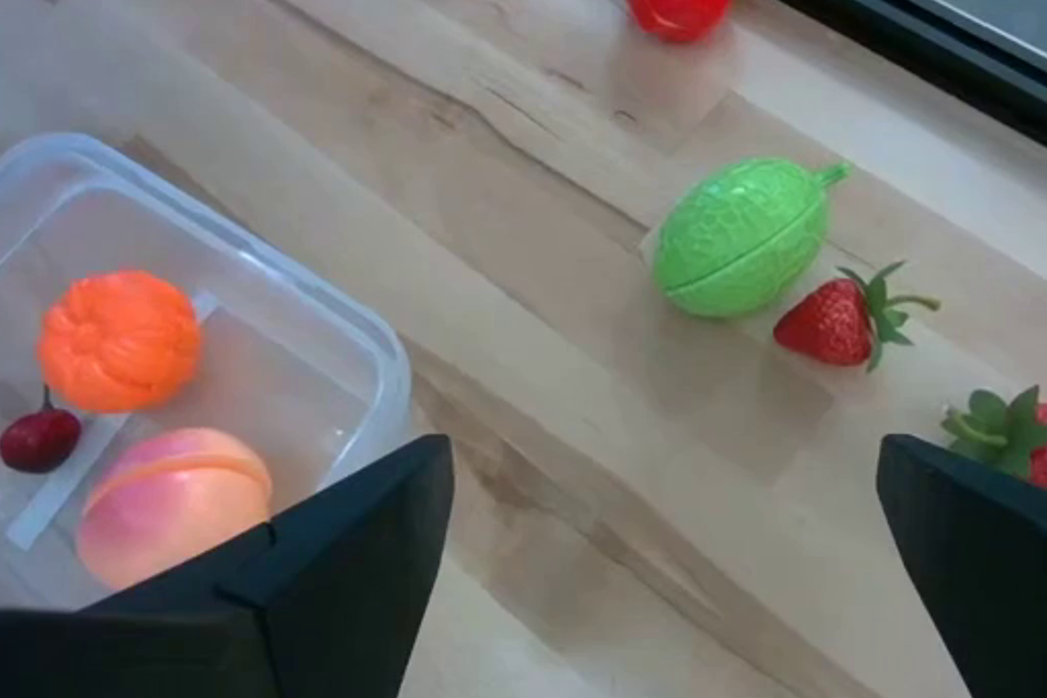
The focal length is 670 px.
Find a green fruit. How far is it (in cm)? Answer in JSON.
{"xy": [745, 222], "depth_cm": 22.5}
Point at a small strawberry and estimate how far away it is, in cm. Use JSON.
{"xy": [841, 324], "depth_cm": 22.7}
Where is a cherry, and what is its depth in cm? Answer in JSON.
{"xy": [37, 443], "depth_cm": 24.3}
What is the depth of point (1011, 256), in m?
0.26
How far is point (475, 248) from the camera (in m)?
0.28
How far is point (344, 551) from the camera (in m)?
0.07
